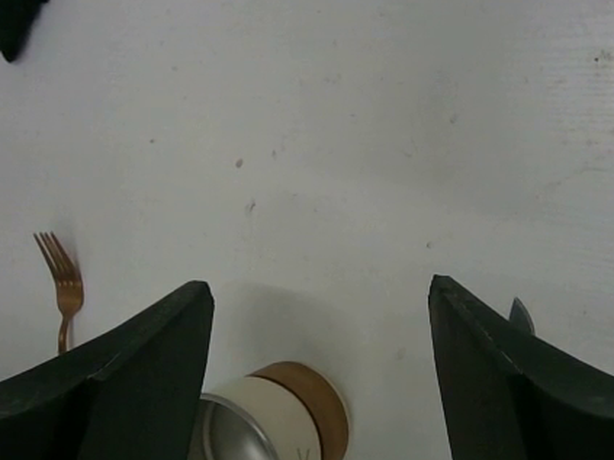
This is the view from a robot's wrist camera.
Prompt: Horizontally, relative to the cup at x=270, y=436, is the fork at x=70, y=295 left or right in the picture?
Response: Left.

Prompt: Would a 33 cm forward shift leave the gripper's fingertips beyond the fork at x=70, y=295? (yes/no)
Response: Yes.

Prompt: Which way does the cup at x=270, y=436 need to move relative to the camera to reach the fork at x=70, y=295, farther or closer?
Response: Farther.

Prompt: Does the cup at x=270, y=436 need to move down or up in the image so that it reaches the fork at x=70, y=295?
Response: Up.

